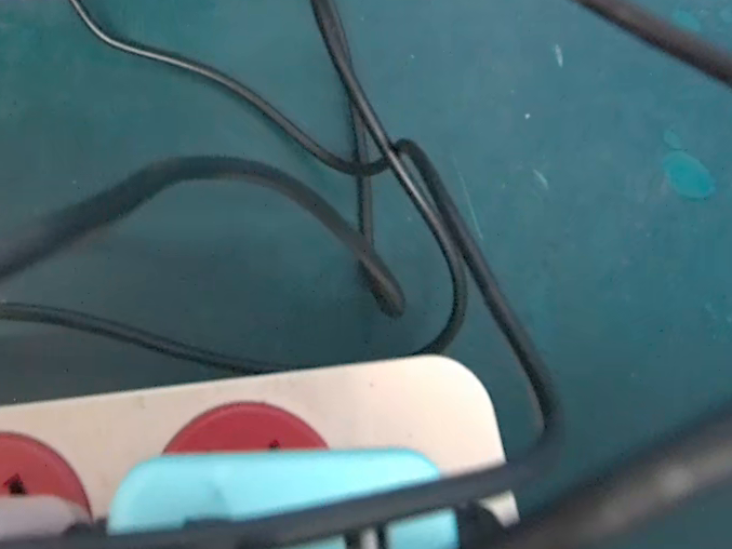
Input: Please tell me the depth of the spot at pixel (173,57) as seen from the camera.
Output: 17.7 centimetres
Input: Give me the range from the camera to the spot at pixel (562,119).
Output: 19.7 centimetres
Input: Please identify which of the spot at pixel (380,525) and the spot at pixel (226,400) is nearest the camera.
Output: the spot at pixel (380,525)
